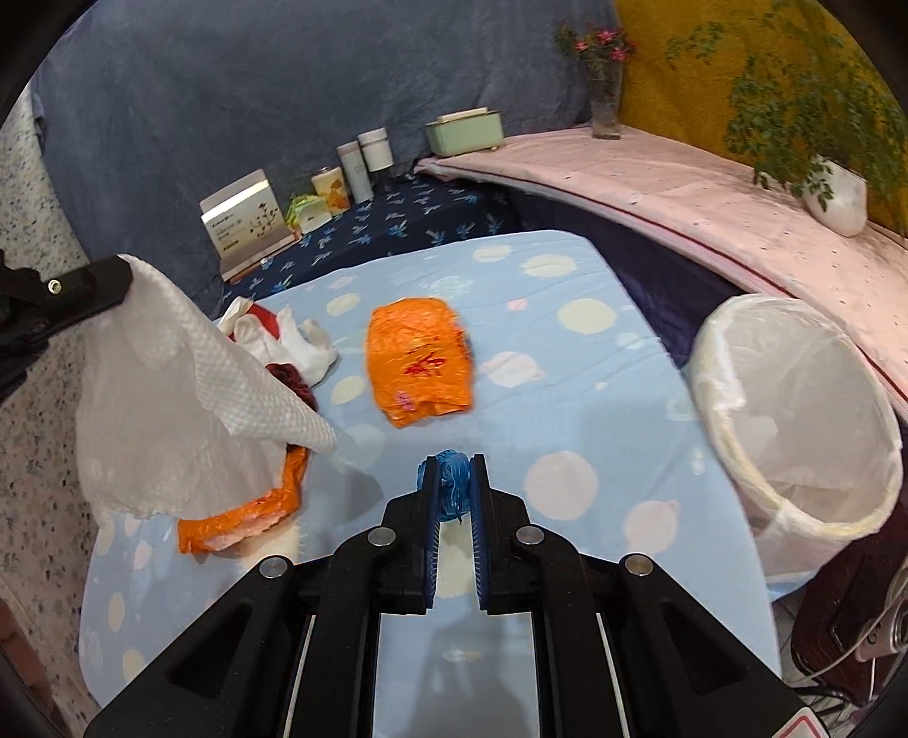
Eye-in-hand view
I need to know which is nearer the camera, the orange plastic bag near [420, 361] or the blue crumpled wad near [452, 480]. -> The blue crumpled wad
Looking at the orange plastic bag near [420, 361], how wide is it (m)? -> ~0.088 metres
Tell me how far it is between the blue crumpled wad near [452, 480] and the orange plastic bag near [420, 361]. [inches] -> ~6.7 inches
